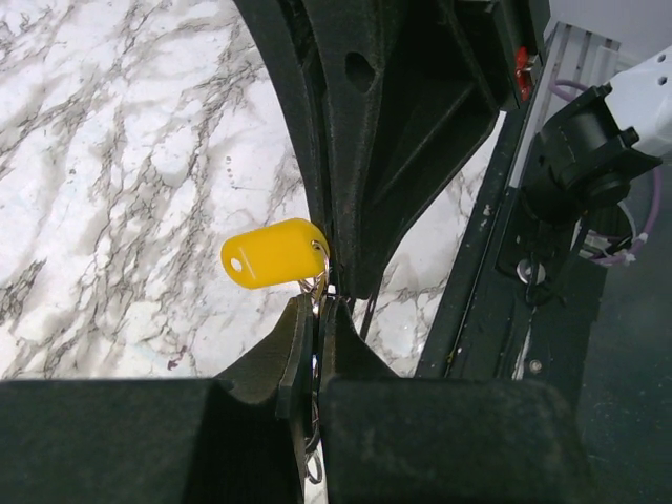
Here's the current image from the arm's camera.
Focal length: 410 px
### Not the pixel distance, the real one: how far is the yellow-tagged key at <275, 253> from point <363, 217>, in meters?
Around 0.036 meters.

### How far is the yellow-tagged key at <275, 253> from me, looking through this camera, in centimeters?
The camera is 14.7 centimeters from the yellow-tagged key at <275, 253>.

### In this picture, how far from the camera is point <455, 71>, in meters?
About 0.119 meters from the camera.

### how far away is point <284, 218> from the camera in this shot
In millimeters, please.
441 millimeters from the camera.

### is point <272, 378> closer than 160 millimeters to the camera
yes

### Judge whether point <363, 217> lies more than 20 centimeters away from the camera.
no

